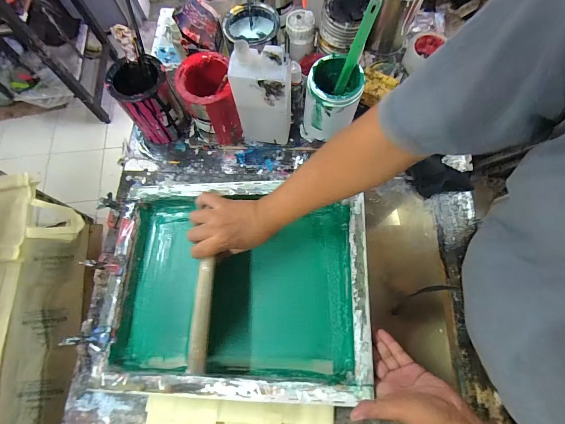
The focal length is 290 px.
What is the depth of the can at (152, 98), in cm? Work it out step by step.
Edge pixels: (123, 58), (167, 144)
Physical span: about 19.7 cm
Apparent span = sqrt((167 - 123)^2 + (144 - 58)^2) = 97 px
Depth = focal length * physical span / apparent span = 290 * 19.7 / 97 = 58.9 cm
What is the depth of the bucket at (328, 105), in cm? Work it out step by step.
Edge pixels: (336, 54), (325, 141)
Physical span: about 17.5 cm
Apparent span = sqrt((336 - 325)^2 + (141 - 54)^2) = 88 px
Depth = focal length * physical span / apparent span = 290 * 17.5 / 88 = 57.7 cm
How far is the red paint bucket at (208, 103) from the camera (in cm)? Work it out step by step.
Edge pixels: (202, 51), (220, 145)
Physical span: about 18.8 cm
Apparent span = sqrt((220 - 202)^2 + (145 - 51)^2) = 96 px
Depth = focal length * physical span / apparent span = 290 * 18.8 / 96 = 56.8 cm
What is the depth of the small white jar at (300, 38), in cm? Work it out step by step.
Edge pixels: (298, 9), (298, 61)
Physical span: about 11.4 cm
Apparent span = 61 - 9 = 52 px
Depth = focal length * physical span / apparent span = 290 * 11.4 / 52 = 63.6 cm
